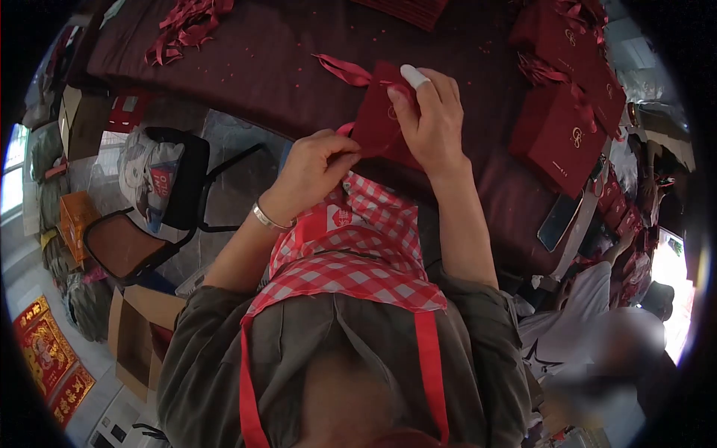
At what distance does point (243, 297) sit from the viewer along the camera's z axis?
25.9 centimetres

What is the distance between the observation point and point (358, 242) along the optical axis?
402 millimetres

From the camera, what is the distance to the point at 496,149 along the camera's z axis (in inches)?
12.07

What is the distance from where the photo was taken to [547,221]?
0.327 m

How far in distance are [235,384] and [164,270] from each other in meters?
1.814

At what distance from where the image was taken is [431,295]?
0.219m

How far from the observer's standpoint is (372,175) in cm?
40.6

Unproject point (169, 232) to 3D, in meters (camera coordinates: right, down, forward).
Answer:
(-1.236, 0.026, 1.190)

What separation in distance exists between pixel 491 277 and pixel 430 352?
0.600 feet

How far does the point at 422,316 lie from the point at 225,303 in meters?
0.224

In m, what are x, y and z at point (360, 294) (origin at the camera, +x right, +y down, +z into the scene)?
(0.008, 0.058, 0.196)

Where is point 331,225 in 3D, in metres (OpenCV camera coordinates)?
(-0.041, -0.005, 0.458)

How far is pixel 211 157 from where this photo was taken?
1088 millimetres

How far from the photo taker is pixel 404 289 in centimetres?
22.3

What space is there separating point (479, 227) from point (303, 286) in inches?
9.03

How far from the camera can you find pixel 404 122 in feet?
0.767

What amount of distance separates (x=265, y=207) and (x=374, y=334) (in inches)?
7.12
